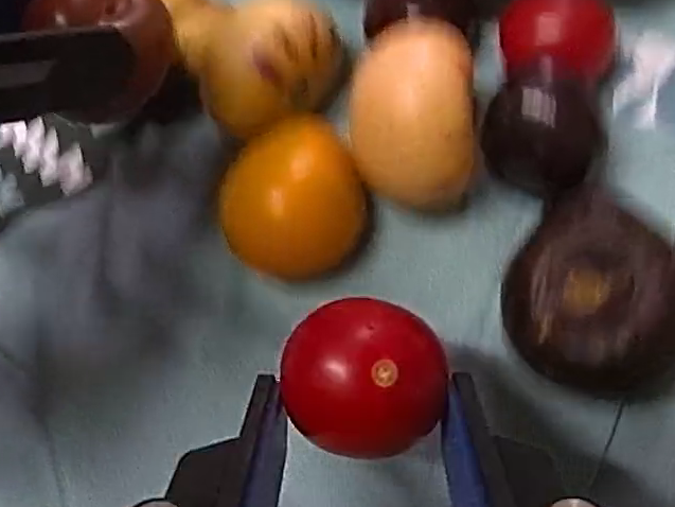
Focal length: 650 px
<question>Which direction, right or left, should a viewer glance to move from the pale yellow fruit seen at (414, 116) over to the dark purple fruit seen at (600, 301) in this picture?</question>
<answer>Right</answer>
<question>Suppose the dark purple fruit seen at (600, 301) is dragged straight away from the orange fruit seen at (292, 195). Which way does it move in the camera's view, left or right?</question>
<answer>Right</answer>
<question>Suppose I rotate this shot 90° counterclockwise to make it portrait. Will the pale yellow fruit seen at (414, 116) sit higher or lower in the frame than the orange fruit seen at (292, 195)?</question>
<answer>Higher</answer>
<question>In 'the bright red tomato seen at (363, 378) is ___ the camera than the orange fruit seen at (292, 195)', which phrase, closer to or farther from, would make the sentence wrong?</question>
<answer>Farther from</answer>
